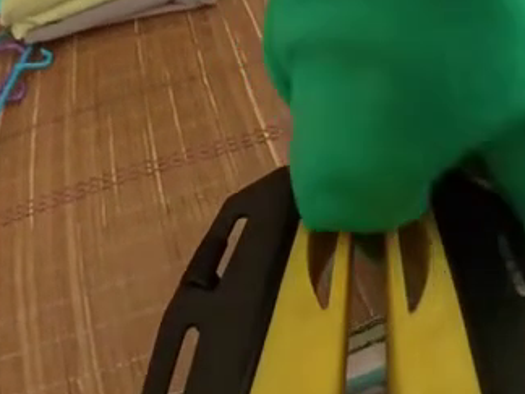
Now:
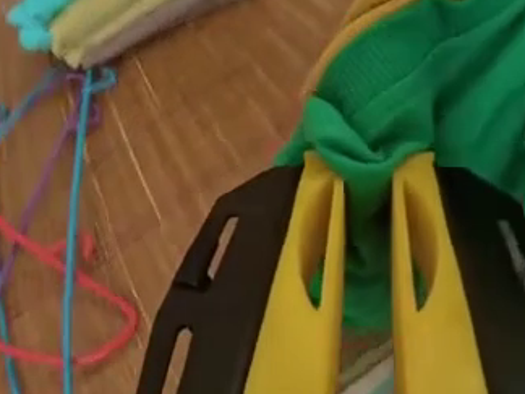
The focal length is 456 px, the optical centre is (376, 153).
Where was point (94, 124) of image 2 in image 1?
[15, 100]
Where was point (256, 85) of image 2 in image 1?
[161, 107]
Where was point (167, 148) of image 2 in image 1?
[62, 146]
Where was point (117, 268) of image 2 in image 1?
out of view
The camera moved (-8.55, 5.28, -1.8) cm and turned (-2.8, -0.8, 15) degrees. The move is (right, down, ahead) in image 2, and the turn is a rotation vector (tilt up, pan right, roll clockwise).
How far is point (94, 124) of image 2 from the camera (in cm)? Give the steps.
Match in image 1: (15, 100)
Lens distortion: too large to triangulate
Depth by eye ~ 39.4 cm
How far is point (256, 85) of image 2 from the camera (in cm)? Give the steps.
Match in image 1: (161, 107)
Lens distortion: too large to triangulate
Depth by eye ~ 40.4 cm
